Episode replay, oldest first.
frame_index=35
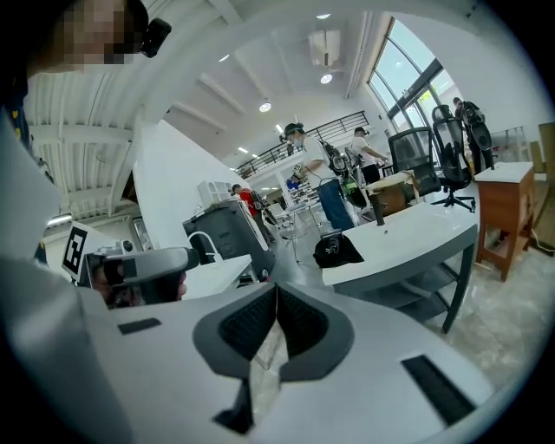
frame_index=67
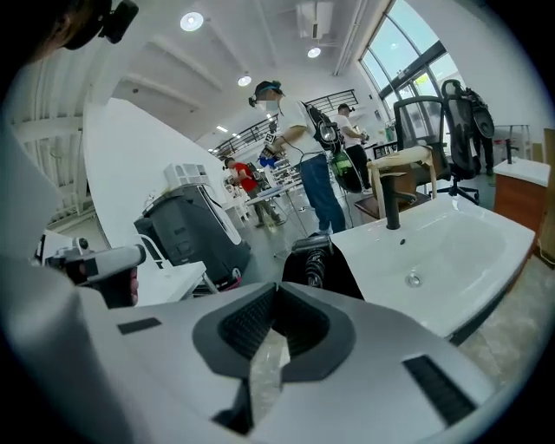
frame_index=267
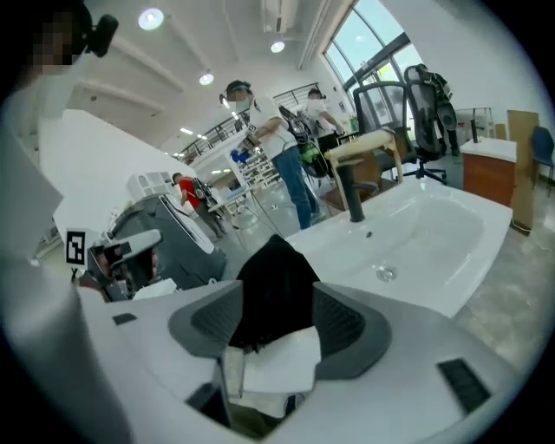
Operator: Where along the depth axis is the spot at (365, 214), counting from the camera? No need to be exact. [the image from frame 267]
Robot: 0.4 m
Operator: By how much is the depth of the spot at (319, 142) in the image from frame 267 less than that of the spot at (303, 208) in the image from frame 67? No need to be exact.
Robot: 0.8 m
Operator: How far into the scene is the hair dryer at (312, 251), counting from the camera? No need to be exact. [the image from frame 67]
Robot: 0.4 m
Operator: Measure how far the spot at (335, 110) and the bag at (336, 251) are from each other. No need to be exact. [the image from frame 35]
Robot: 7.1 m
